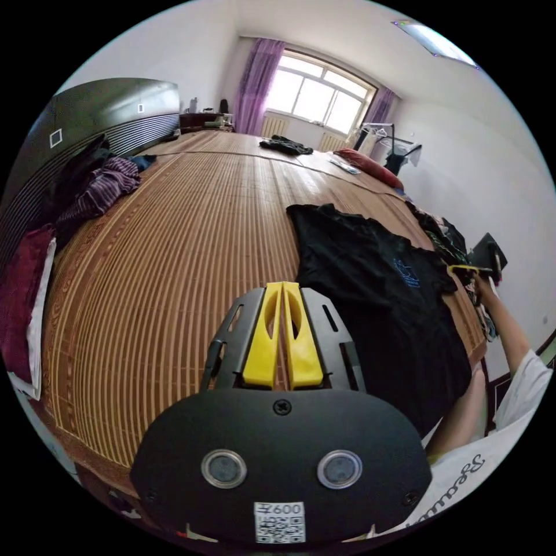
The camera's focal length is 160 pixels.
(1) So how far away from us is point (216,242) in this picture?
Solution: ~317 mm
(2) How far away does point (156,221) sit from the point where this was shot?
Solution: ~302 mm
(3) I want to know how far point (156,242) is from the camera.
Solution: ~273 mm
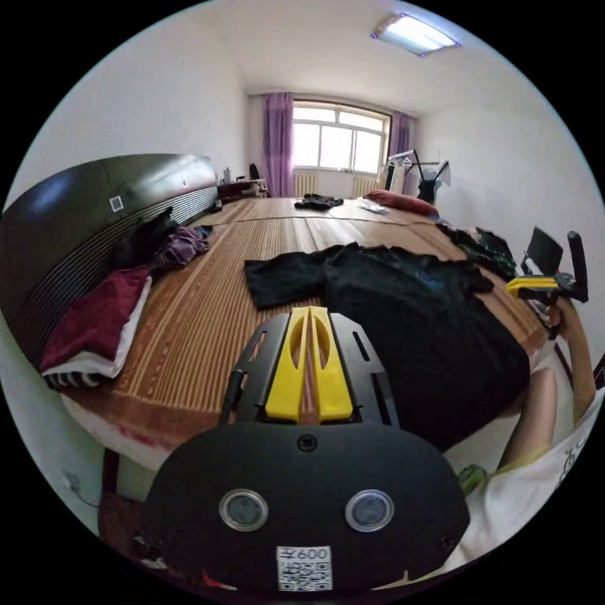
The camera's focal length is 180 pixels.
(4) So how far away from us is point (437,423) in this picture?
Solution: ~260 mm
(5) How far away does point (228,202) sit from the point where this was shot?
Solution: ~2001 mm
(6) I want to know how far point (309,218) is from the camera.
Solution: ~1150 mm
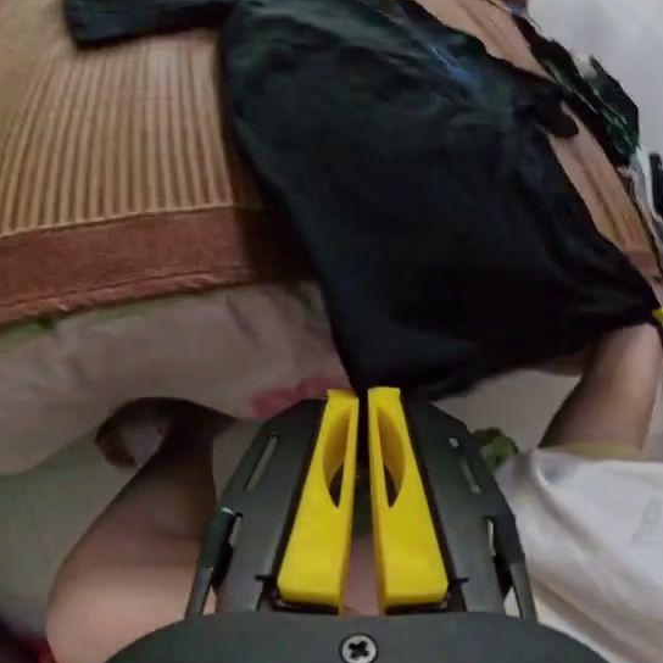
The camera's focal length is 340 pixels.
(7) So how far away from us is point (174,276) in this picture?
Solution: ~235 mm
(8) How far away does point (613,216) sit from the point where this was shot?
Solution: ~646 mm
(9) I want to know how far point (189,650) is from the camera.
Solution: ~38 mm
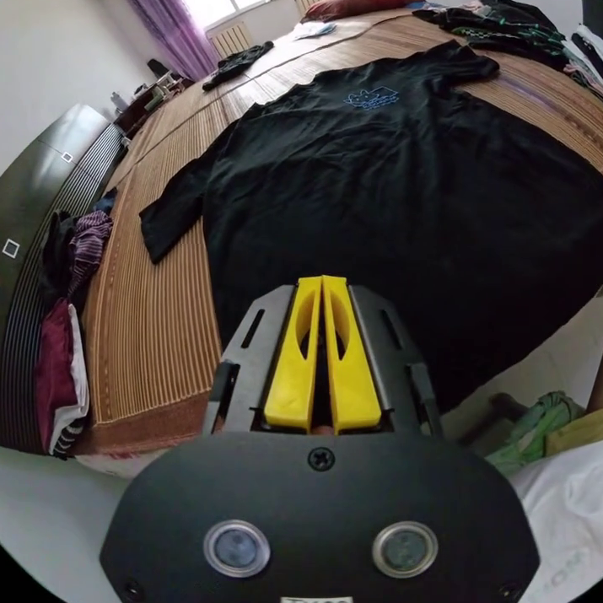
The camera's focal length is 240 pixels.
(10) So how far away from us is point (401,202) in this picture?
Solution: ~296 mm
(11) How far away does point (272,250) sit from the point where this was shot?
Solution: ~362 mm
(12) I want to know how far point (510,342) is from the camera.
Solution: ~222 mm
